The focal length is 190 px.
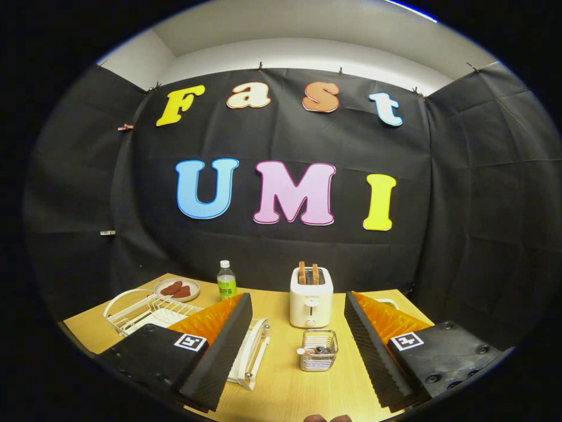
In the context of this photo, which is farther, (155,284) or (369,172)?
(369,172)

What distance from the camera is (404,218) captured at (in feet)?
2.600

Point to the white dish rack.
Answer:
(148, 313)

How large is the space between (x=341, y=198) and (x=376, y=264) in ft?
1.327

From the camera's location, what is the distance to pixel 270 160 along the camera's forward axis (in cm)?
79.5

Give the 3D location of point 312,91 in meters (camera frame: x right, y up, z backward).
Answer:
(0.138, 0.713, -0.797)

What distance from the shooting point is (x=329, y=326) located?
0.468m

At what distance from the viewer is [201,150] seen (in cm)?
80.8

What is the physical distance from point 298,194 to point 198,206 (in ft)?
1.448

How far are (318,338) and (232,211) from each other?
2.087 ft

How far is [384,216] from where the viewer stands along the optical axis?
79.4 cm

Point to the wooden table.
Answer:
(285, 387)

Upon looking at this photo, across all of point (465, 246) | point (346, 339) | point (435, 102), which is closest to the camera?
point (346, 339)

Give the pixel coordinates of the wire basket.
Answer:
(319, 350)

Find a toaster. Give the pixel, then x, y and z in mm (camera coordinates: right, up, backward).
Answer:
(311, 297), at (72, -252, -439)

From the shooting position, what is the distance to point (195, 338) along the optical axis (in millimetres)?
64

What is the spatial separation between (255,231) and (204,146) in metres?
0.515

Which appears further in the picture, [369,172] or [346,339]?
[369,172]

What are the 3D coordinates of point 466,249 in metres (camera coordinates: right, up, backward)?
(0.842, -0.193, -0.550)

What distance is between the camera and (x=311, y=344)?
321 mm

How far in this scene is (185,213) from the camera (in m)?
0.804
